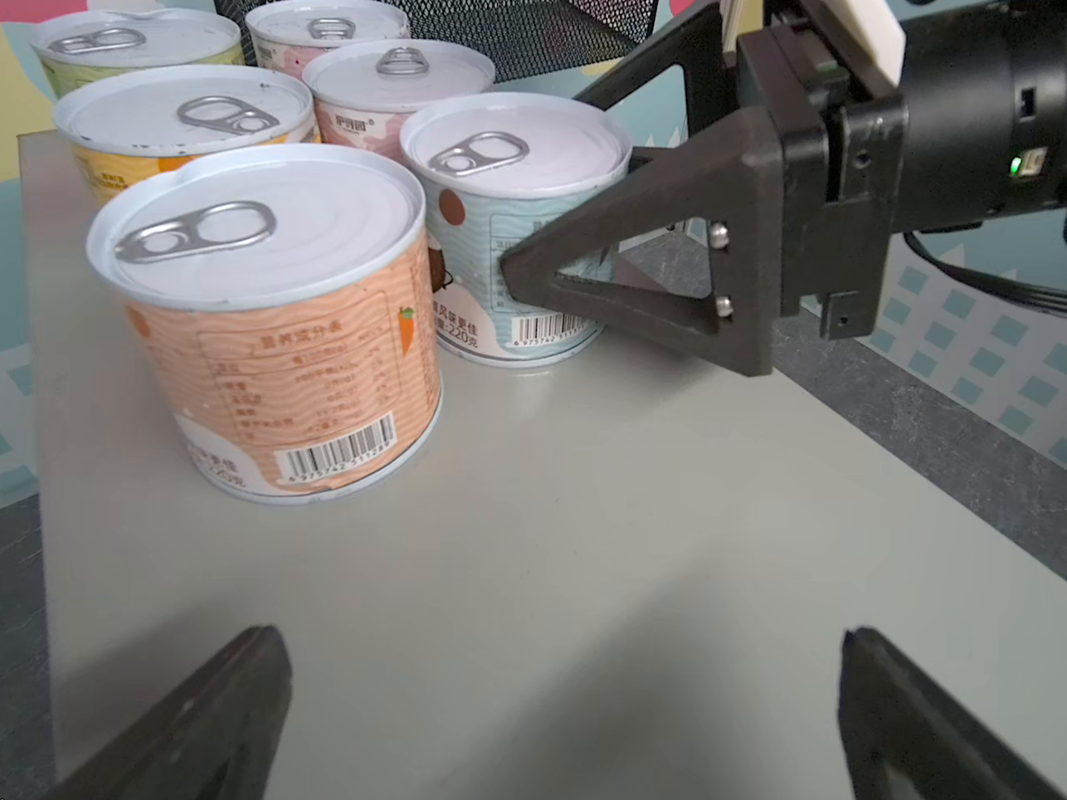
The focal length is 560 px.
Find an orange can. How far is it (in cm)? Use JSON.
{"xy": [261, 252], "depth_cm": 12.7}
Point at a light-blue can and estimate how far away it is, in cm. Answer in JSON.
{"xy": [510, 156], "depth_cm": 17.4}
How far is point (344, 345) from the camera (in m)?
0.127
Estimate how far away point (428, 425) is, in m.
0.169
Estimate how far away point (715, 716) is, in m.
0.119
